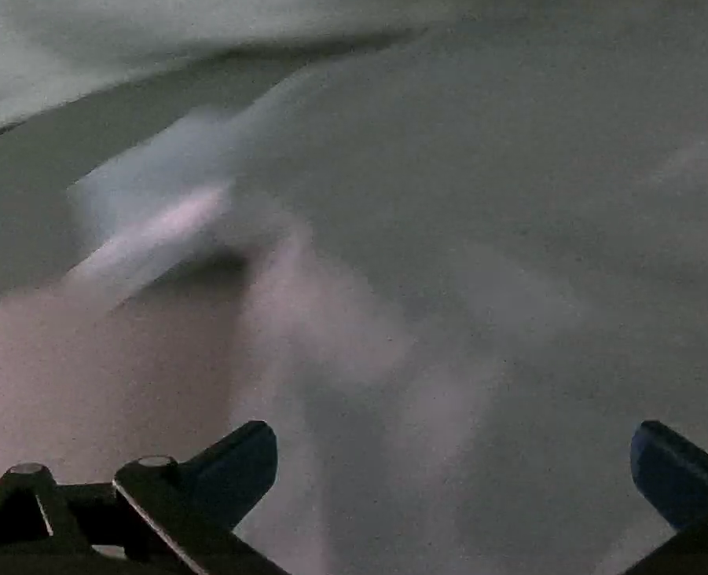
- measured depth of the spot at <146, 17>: 581 mm.
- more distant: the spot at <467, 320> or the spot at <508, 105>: The spot at <508, 105>.
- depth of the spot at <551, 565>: 153 mm.
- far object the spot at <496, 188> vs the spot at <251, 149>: The spot at <251, 149>.
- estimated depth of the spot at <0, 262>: 392 mm.
